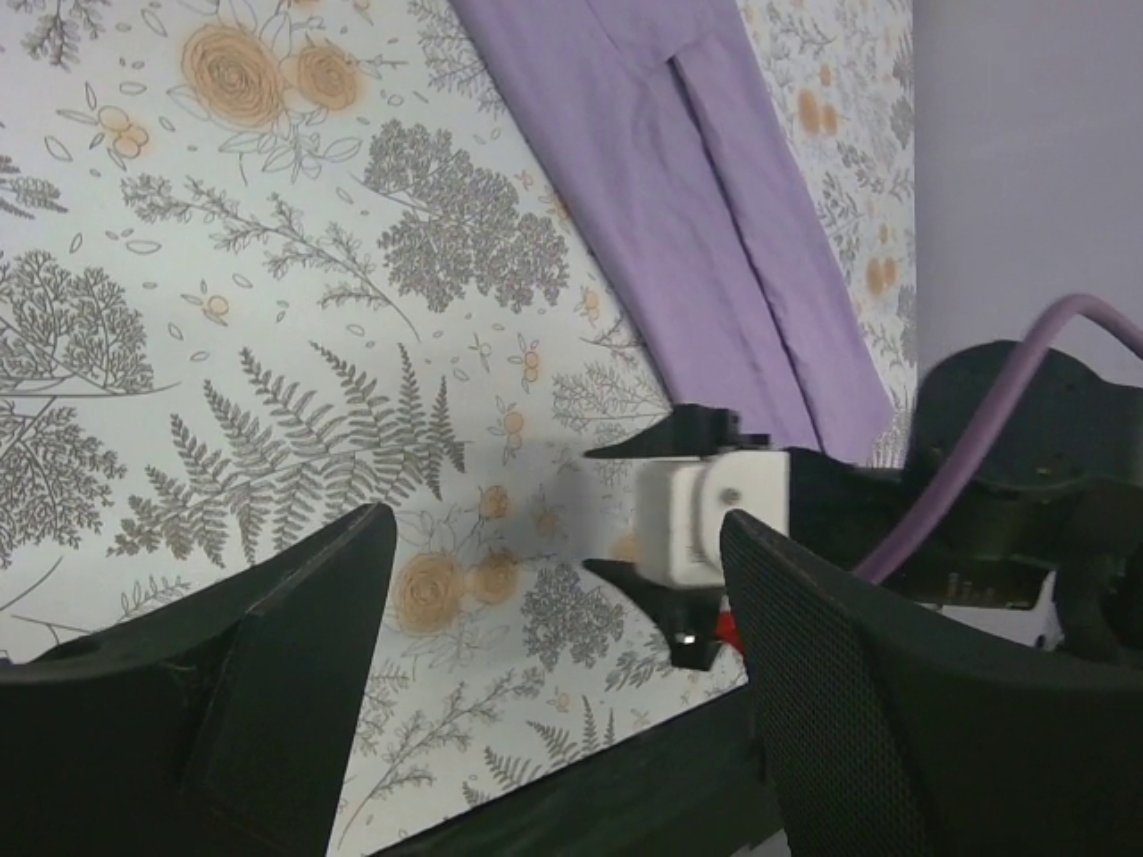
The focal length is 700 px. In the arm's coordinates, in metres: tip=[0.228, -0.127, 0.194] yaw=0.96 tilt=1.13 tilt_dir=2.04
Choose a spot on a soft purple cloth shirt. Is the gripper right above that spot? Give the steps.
Soft purple cloth shirt: pixel (636, 99)
Where the gripper would land: (234, 493)
Error right in the picture ≈ 0.228 m
Error up in the picture ≈ 0.241 m
Picture right, in the arm's axes = (cos(yaw), sin(yaw)) = (cos(0.96), sin(0.96)) = (0.574, 0.819)
Picture up, in the arm's axes = (-sin(yaw), cos(yaw)) = (-0.819, 0.574)
Move = error right × picture right + error up × picture up = 0.228 × (0.574, 0.819) + 0.241 × (-0.819, 0.574) = (-0.067, 0.325) m
New position = tip + move = (0.228, -0.127) + (-0.067, 0.325) = (0.161, 0.198) m
Distance to move = √((-0.067)² + 0.325²) = 0.332 m
Lined up (within 0.02 m)? 0.332 ≥ 0.02, so no
